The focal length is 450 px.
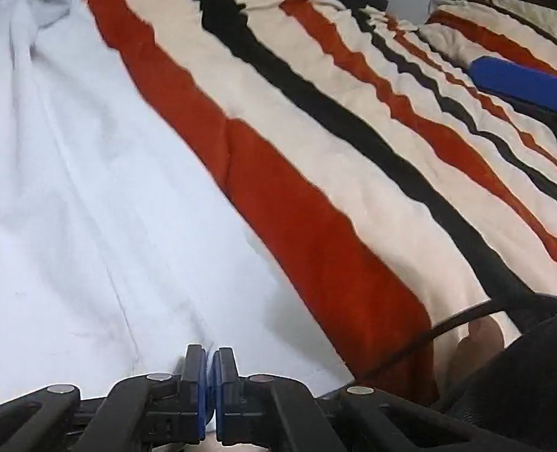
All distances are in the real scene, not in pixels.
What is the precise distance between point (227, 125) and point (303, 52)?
0.350m

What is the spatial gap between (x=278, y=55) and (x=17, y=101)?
43.0cm

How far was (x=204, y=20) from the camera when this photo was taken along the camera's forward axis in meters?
0.620

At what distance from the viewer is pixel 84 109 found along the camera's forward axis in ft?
0.974

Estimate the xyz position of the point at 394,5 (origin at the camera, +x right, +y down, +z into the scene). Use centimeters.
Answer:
(49.9, -89.6, 165.5)

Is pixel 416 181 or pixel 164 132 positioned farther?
pixel 416 181

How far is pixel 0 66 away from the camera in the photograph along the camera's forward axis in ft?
1.025

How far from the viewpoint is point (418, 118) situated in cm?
63.5

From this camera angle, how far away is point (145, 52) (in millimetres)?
461

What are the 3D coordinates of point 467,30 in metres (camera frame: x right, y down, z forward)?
(0.575, -0.573, 1.167)

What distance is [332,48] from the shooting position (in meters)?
0.731

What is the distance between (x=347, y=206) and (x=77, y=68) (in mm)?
252

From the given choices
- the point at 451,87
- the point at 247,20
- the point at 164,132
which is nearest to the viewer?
the point at 164,132

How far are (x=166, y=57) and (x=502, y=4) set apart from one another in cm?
124.0

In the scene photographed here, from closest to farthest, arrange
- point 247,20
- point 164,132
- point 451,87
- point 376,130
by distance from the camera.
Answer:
point 164,132
point 376,130
point 247,20
point 451,87

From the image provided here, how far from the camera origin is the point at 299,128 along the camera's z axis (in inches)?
17.75

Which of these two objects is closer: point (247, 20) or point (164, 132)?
point (164, 132)

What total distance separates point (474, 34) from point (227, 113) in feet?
3.510

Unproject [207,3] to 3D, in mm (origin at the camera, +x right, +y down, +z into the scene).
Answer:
(-103, -361, 665)

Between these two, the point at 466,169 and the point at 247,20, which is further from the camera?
the point at 247,20

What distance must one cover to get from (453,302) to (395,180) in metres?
0.158

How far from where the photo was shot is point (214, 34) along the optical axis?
1.975 ft

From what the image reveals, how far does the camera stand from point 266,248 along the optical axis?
0.283m
